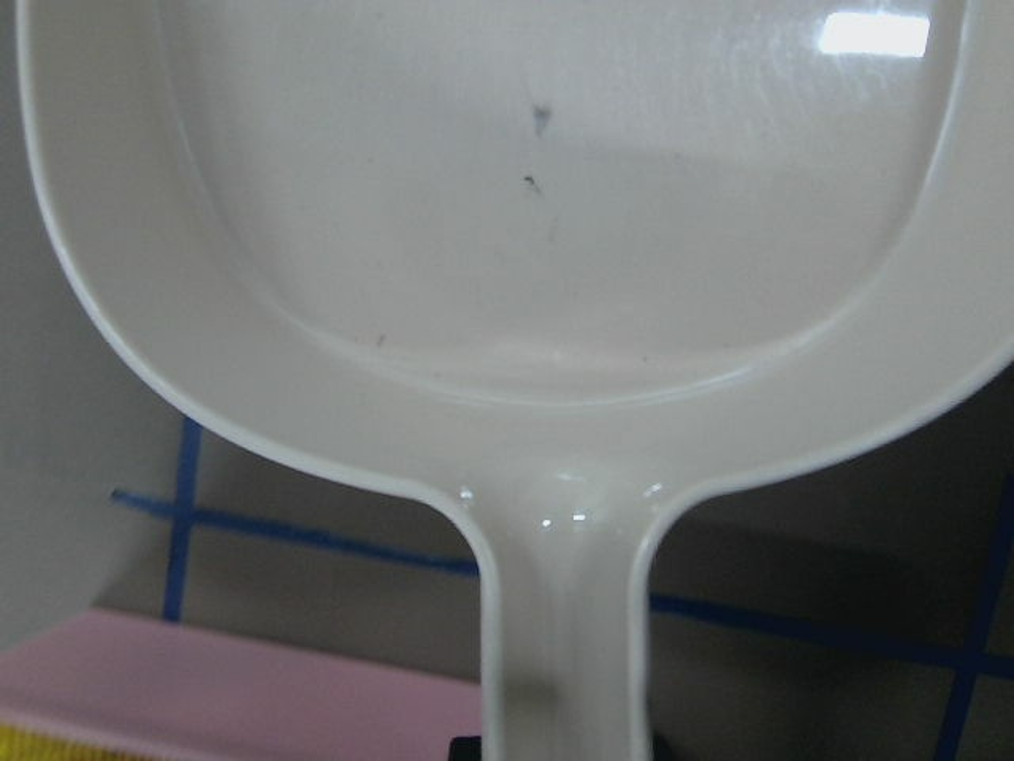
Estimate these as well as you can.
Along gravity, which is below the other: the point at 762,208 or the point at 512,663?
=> the point at 762,208
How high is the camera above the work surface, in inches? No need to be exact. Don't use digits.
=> fourteen inches
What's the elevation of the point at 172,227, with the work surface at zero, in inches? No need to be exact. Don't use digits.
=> seven inches
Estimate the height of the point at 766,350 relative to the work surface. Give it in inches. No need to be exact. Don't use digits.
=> seven inches
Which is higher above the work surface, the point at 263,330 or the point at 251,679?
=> the point at 263,330
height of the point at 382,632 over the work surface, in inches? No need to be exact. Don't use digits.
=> zero inches
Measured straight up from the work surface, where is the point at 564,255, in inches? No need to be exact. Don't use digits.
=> six inches
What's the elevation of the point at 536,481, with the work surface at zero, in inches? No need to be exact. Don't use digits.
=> seven inches
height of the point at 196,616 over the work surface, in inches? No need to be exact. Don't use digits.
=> zero inches
